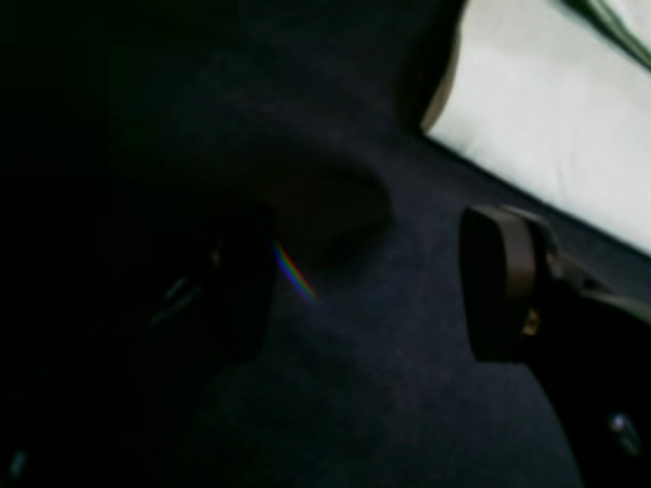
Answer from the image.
The actual distance between the surface at (397, 419) and the shirt near (614, 135) is close to 15.5 cm.
The distance from the camera to the surface at (468, 190) is 13.8 cm.
Of the shirt near (614, 135) and the surface at (273, 422), the lower depth value goes to the surface at (273, 422).
The surface at (470, 427) has a depth from the camera of 13.7 cm.
Straight-line distance, the surface at (429, 97) to the surface at (470, 427): 12.9 cm.
The surface at (273, 422) and the surface at (227, 406) sit about 1.6 cm from each other.
From the lens, the surface at (429, 97) is about 13.6 cm away.
Along the camera's viewing axis, the surface at (227, 406) is 12.6 cm out.
